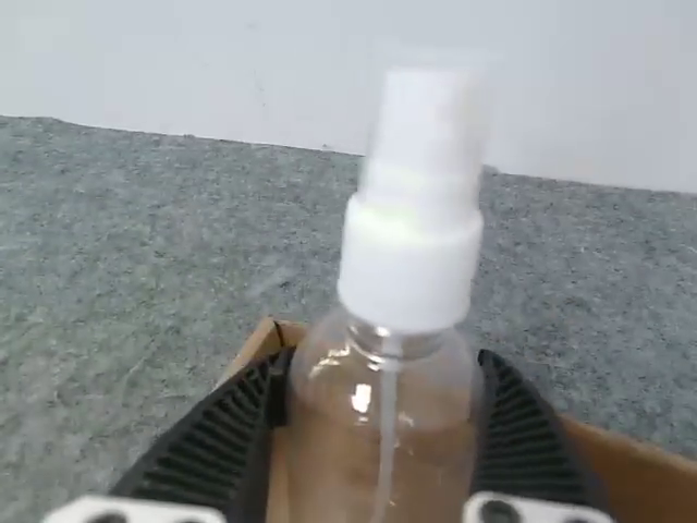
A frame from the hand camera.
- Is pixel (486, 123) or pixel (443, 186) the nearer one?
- Pixel (443, 186)
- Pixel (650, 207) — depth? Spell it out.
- Two hundred ninety-four millimetres
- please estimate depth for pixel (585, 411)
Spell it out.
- Two hundred two millimetres
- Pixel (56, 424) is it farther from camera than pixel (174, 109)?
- No
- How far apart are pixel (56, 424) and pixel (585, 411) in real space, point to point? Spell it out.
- Two hundred twelve millimetres
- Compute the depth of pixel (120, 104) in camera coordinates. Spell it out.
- Three hundred thirty-eight millimetres
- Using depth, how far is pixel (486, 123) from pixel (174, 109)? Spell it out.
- Two hundred five millimetres
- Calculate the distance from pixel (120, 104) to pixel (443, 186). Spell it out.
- Three hundred thirty-four millimetres
